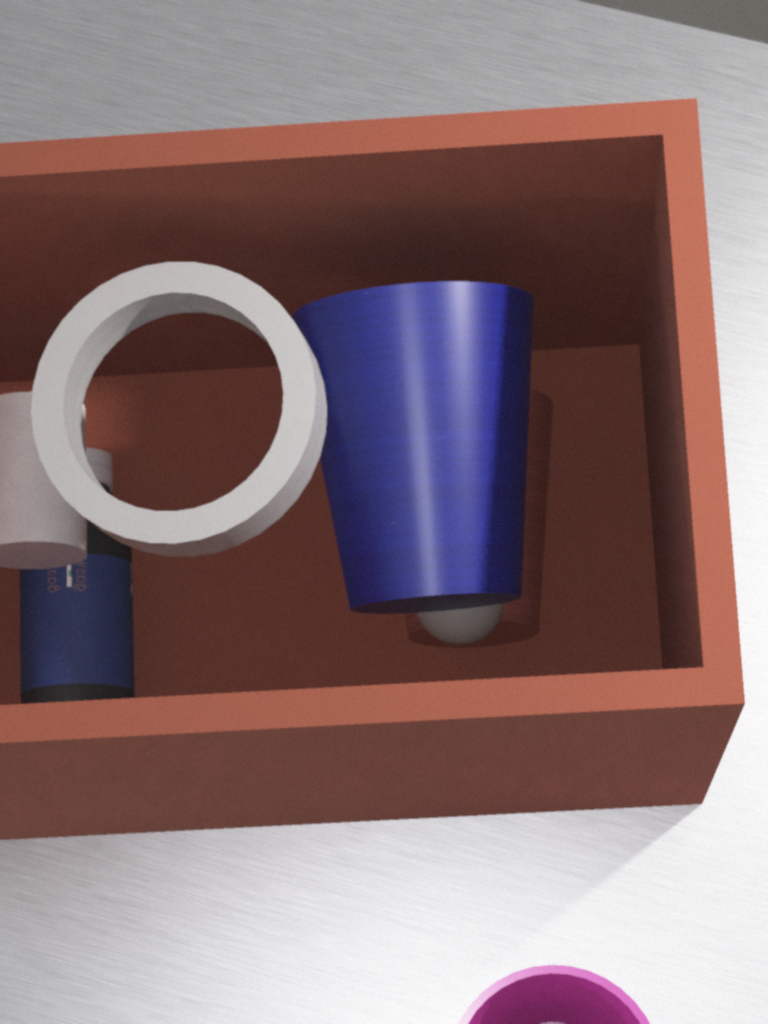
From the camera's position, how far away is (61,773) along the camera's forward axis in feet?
2.800

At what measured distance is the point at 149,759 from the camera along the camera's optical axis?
83.4 cm

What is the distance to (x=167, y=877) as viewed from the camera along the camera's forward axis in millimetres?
998

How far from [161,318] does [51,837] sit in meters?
0.209

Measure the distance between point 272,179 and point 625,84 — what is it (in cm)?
26.8

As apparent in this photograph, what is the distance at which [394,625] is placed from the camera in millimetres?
1015

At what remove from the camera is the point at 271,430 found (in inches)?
40.88

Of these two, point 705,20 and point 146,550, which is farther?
point 705,20

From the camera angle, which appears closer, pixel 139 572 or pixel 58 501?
pixel 58 501

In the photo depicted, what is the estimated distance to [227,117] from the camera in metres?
1.077

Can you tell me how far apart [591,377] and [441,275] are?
112 mm

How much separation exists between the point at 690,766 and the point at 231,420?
0.838 feet

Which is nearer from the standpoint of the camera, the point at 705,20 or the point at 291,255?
the point at 291,255

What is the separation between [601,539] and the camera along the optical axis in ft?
3.342

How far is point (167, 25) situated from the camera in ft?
3.575

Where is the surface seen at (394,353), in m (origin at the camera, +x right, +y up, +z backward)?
(0.004, 0.054, -0.862)

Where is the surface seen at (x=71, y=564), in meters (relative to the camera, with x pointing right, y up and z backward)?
(-0.120, -0.020, -0.980)
